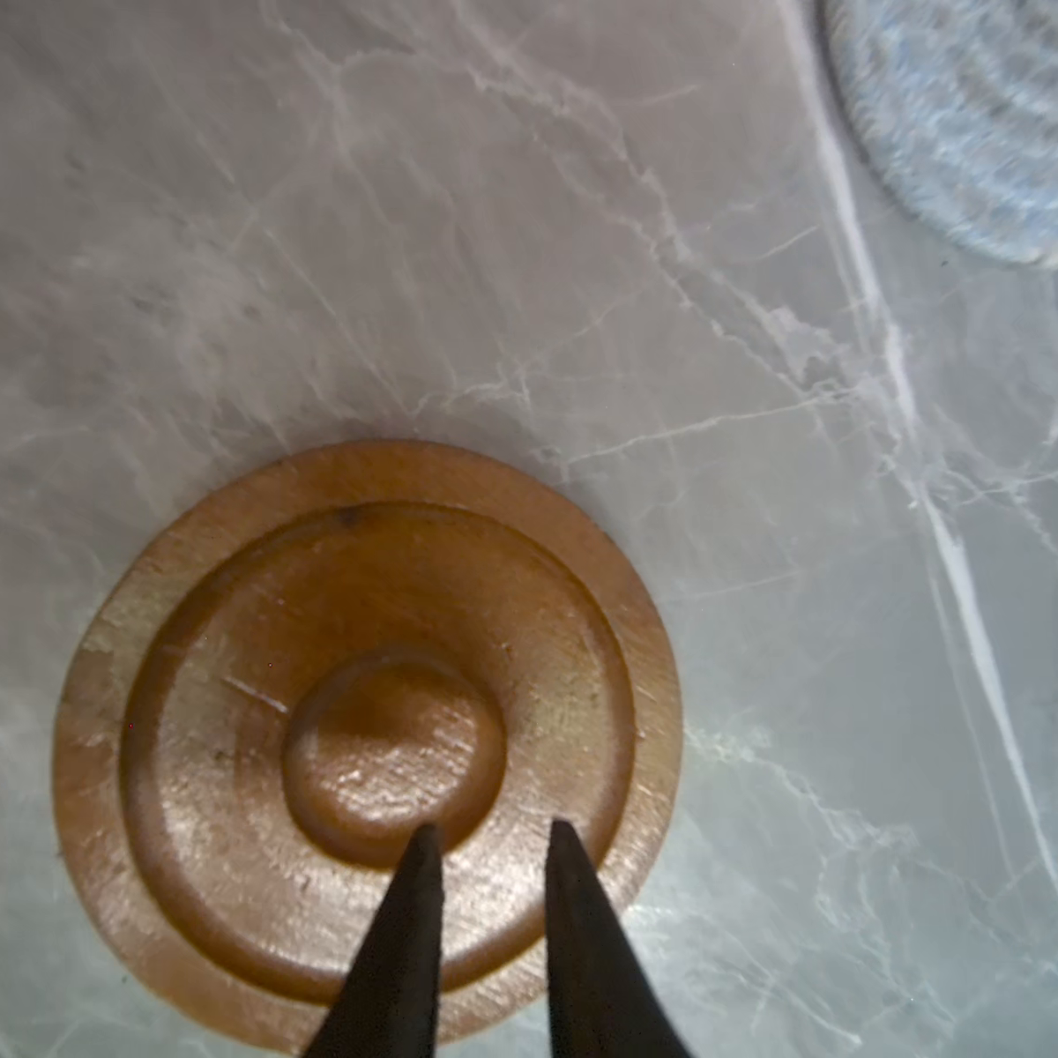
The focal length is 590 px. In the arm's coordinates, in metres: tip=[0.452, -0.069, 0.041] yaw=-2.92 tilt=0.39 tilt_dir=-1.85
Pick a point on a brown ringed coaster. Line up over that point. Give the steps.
Brown ringed coaster: pixel (367, 733)
Going straight down, the gripper lands at: (471, 797)
Offset right in the picture ≈ -0.019 m
Offset up in the picture ≈ 0.013 m
Picture right, in the arm's axes = (cos(yaw), sin(yaw)) = (cos(-2.92), sin(-2.92)) = (-0.976, -0.220)
Picture up, in the arm's axes = (-sin(yaw), cos(yaw)) = (0.220, -0.976)
Move = offset right × picture right + offset up × picture up = -0.019 × (-0.976, -0.220) + 0.013 × (0.220, -0.976) = (0.021, -0.009) m
New position = tip + move = (0.452, -0.069) + (0.021, -0.009) = (0.473, -0.078) m
Distance to move = √(0.021² + (-0.009)²) = 0.023 m
Already lined up (within 0.02 m)? 0.023 ≥ 0.02, so no
